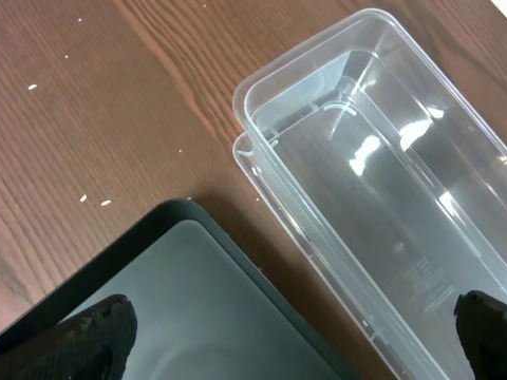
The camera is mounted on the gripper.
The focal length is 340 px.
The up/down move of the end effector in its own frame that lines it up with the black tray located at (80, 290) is 0.105 m down.
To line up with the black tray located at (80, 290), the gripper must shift left.
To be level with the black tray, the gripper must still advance 0.122 m.
